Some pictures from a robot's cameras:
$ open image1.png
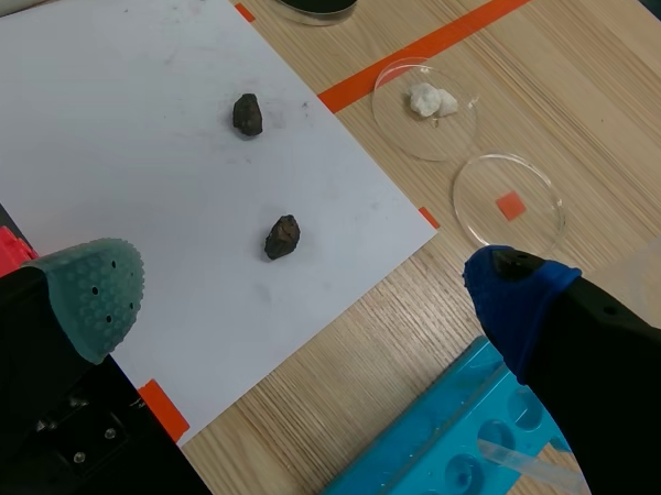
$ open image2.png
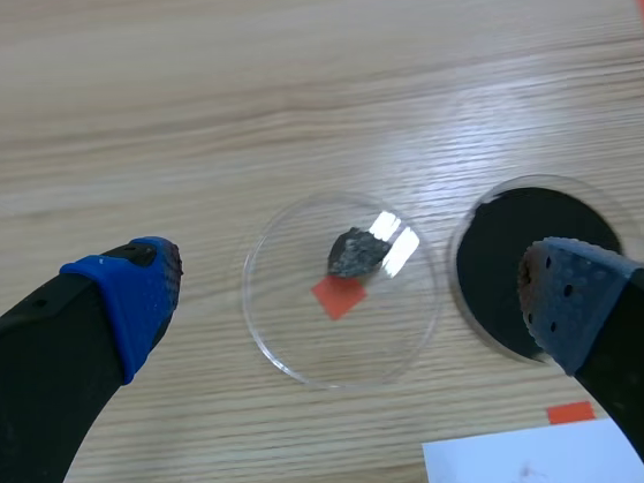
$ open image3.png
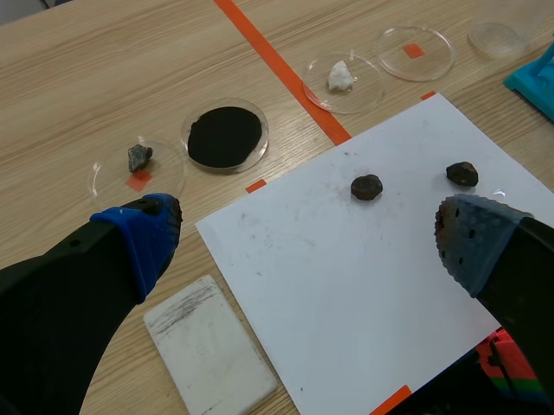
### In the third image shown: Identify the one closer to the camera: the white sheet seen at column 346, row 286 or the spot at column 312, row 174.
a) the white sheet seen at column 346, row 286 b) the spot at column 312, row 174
a

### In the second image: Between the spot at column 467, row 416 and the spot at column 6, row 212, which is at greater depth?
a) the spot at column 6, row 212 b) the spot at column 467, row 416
a

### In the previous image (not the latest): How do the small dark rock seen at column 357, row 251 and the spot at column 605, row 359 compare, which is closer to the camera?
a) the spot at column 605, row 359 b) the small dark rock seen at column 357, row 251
a

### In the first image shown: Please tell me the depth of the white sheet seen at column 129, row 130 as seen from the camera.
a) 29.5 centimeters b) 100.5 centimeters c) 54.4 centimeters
a

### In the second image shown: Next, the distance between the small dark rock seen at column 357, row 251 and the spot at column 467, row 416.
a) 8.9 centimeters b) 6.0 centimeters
a

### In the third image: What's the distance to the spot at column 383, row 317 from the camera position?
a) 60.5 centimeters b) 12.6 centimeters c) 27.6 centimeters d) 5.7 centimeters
c

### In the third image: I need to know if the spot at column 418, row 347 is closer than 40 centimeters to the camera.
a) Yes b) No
a

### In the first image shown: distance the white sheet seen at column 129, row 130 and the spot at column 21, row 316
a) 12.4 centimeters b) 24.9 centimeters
b

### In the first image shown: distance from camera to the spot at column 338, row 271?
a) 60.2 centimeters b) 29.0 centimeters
b

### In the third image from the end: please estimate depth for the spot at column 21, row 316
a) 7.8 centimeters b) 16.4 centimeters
a

